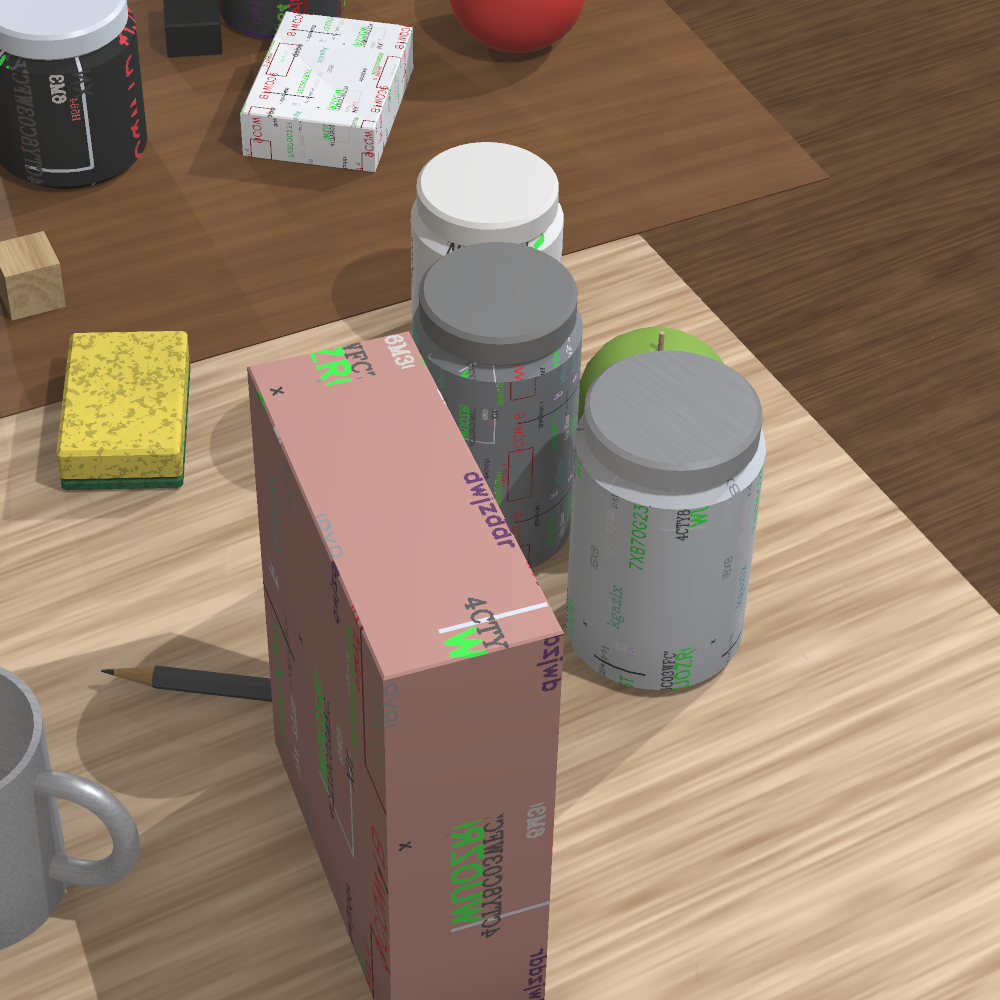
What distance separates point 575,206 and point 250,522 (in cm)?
28.1

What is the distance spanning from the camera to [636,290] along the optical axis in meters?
1.213

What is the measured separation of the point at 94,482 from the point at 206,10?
364 mm

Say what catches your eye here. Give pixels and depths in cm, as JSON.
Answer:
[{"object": "pencil", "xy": [198, 681], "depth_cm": 101.0}, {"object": "jar", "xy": [663, 519], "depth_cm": 94.4}]

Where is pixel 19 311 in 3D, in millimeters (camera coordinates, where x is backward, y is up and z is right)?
(-1184, 93, -237)

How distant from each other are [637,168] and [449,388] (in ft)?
1.094

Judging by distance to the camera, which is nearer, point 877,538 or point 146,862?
point 146,862

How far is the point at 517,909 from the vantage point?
2.822 ft

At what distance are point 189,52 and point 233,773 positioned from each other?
51.7cm

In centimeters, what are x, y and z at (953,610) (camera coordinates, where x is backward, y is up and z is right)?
(-105.9, -4.9, 20.0)

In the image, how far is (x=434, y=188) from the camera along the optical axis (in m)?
1.107

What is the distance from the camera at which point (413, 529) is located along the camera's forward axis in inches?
31.29

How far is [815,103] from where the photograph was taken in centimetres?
289.8

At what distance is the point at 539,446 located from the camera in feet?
3.326

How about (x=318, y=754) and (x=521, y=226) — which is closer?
(x=318, y=754)

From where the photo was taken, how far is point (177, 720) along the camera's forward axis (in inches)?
39.61

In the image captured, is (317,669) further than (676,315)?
No

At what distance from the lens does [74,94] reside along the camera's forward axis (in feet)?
3.990
